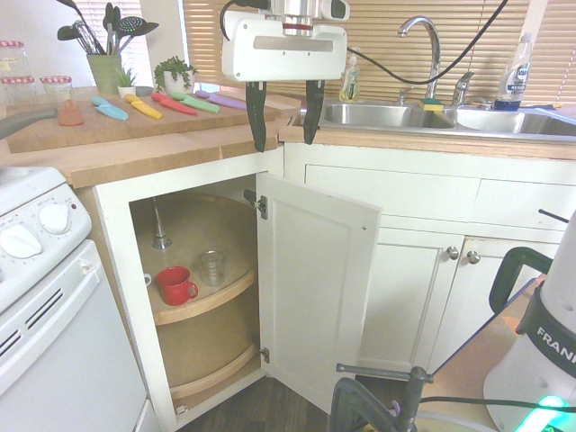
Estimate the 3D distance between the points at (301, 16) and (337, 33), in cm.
8.5
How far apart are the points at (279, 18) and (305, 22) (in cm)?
3.5
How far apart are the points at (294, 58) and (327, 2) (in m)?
0.080
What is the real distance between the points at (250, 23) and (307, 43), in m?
0.096
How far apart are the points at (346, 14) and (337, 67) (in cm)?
7.0
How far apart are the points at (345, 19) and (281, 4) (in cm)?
10.9
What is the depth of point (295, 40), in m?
0.477
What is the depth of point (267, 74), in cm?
46.7
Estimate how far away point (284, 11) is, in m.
0.435
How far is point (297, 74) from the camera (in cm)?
49.5
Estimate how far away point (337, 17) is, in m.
0.484
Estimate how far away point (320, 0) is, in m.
0.449
